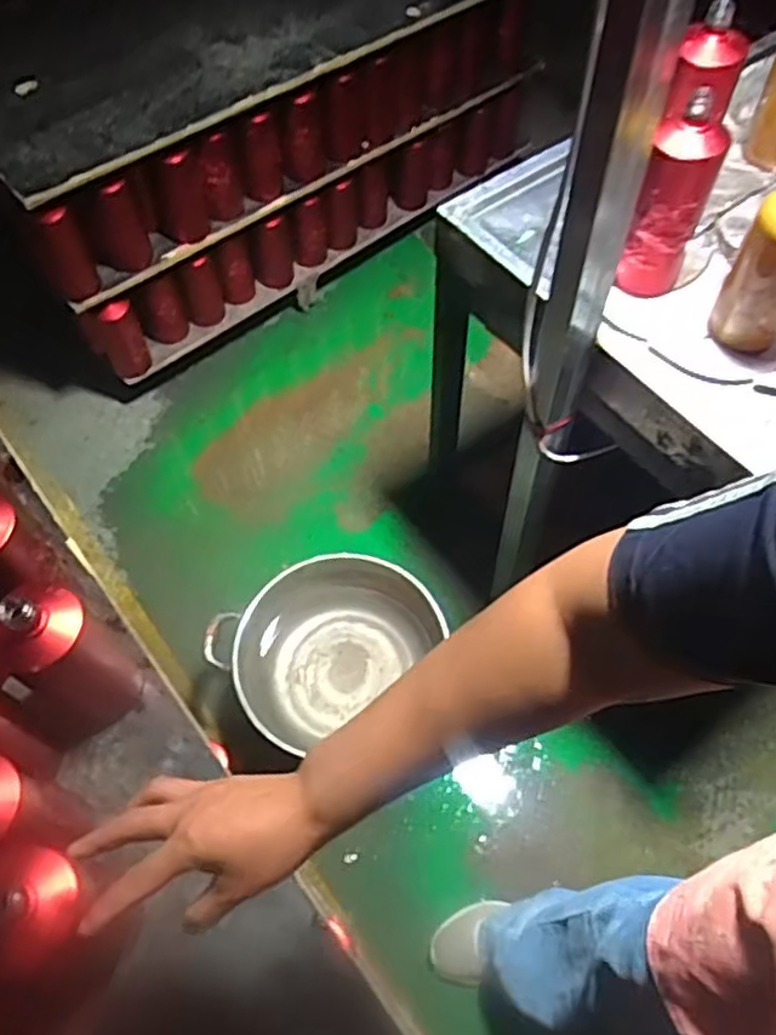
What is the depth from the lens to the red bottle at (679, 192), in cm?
83.2
